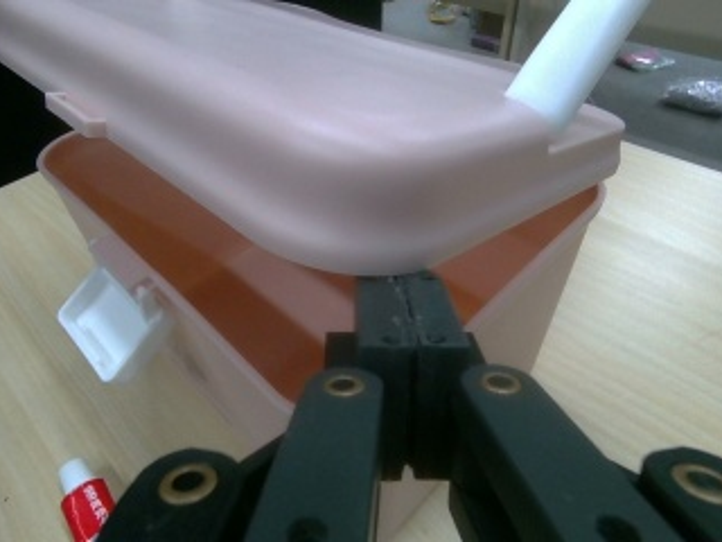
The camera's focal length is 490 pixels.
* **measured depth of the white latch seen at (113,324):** 17.3 centimeters
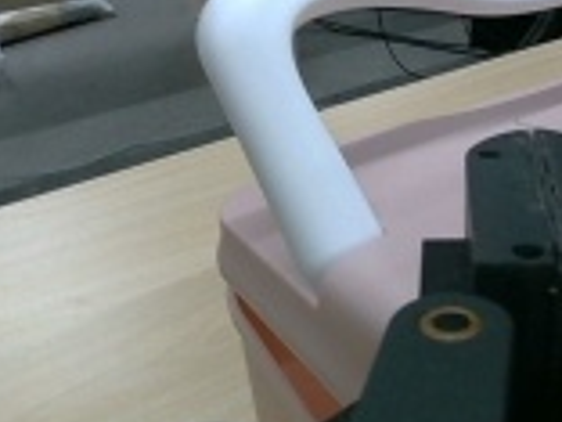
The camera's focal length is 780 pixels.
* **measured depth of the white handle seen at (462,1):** 17.7 centimeters
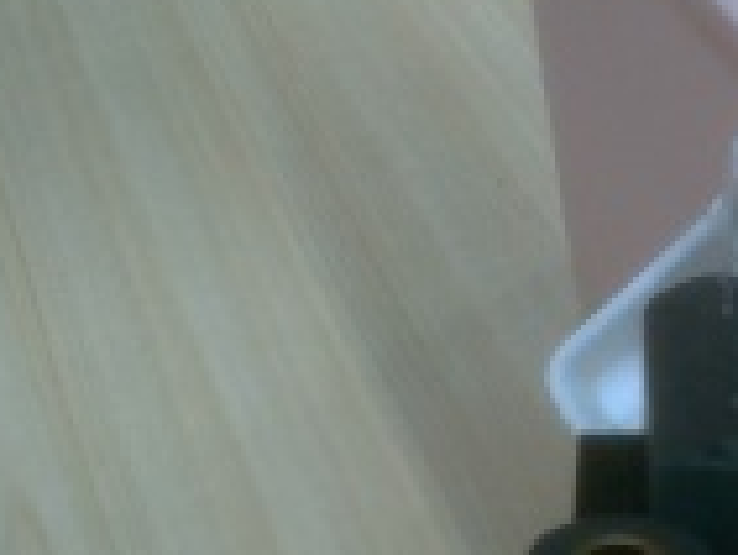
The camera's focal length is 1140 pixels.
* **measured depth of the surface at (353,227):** 26.6 centimeters
